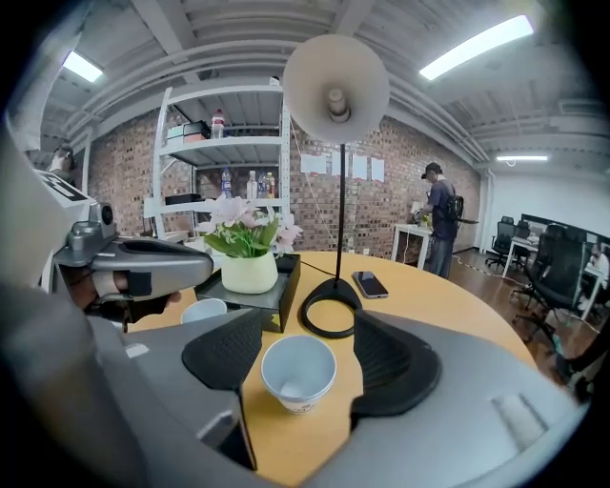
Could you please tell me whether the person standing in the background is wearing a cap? Yes, the person is wearing a dark cap.
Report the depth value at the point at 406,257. Approx. 210.7 cm.
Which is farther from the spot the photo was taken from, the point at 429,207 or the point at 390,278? The point at 429,207.
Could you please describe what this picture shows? A wide-angle view from a gripper shows its dark-tipped jaws around a pale cup on a round wooden table, with a lamp, flowers and other items in an office with brick walls.
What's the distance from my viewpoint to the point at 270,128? Approx. 123.6 cm.
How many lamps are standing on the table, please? One lamp.
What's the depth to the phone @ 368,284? Approx. 40.6 cm.
